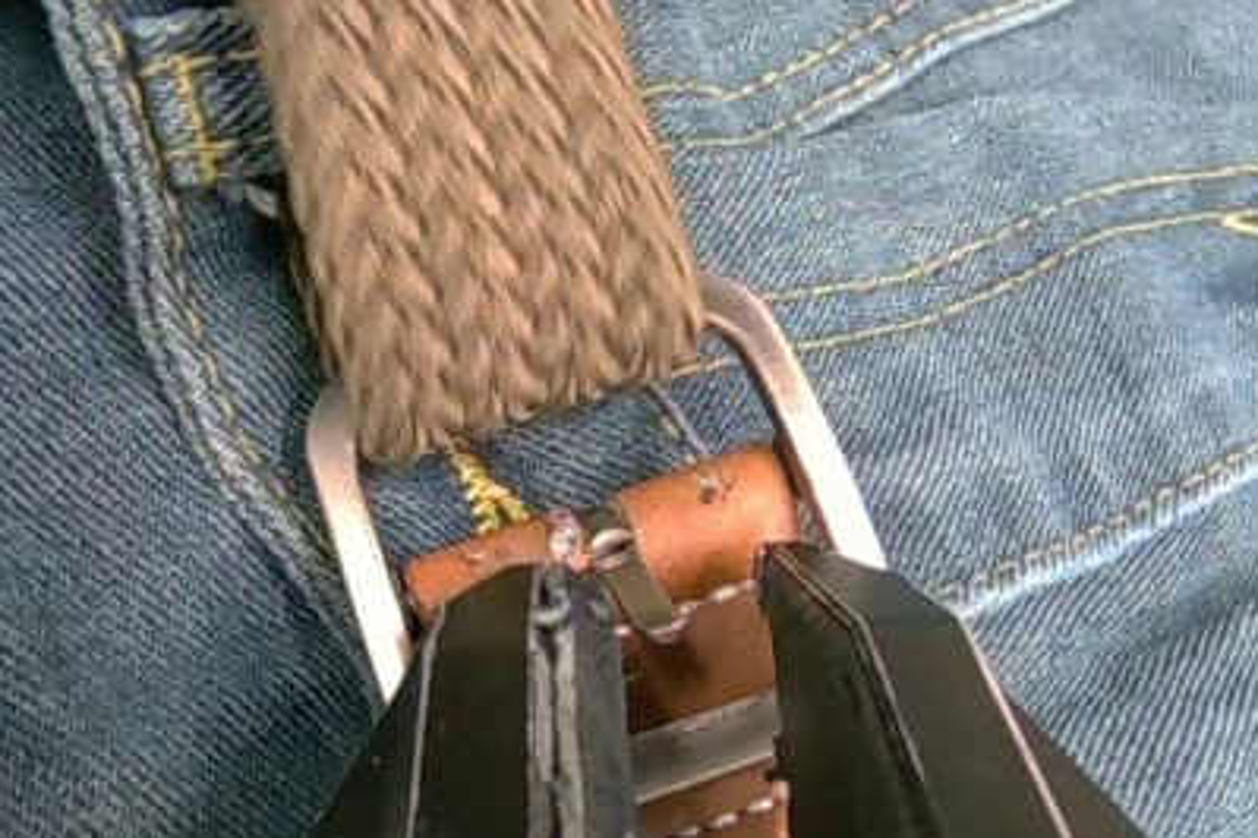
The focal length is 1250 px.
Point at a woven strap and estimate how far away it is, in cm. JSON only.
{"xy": [483, 206], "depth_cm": 10.5}
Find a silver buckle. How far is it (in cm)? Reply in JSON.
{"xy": [742, 319], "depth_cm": 12.0}
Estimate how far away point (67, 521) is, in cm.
10.7
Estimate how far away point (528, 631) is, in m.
0.08
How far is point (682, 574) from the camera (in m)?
0.11
